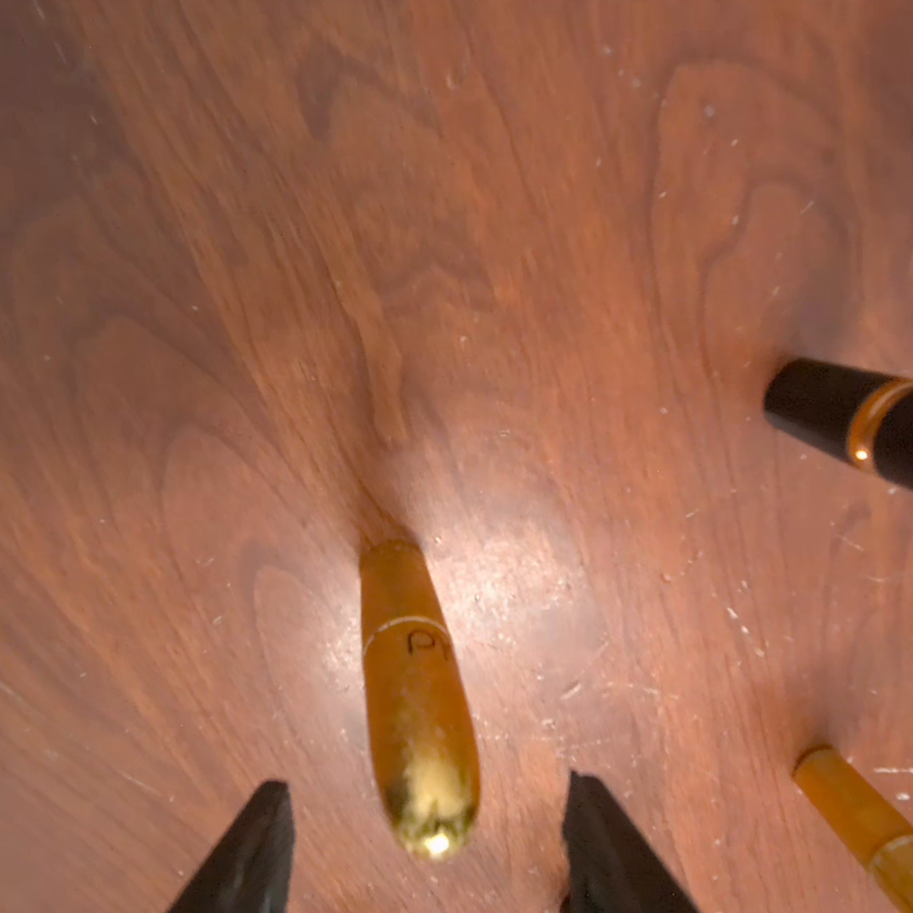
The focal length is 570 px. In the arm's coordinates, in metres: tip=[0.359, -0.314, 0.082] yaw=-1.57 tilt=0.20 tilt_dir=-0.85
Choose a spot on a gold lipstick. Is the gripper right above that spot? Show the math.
Gold lipstick: pixel (417, 700)
Where the gripper would land: (435, 797)
Gap right in the picture ≈ -0.002 m
Gap up in the picture ≈ 0.011 m
Picture right, in the arm's axes = (cos(yaw), sin(yaw)) = (cos(-1.57), sin(-1.57)) = (0.001, -1.000)
Picture up, in the arm's axes = (-sin(yaw), cos(yaw)) = (1.000, 0.001)
Move = gap right × picture right + gap up × picture up = -0.002 × (0.001, -1.000) + 0.011 × (1.000, 0.001) = (0.011, 0.002) m
Goal = tip + move = (0.359, -0.314) + (0.011, 0.002) = (0.370, -0.312) m
Length of the move = √(0.011² + 0.002²) = 0.011 m
Lined up (within 0.02 m)? 0.011 < 0.02, so yes
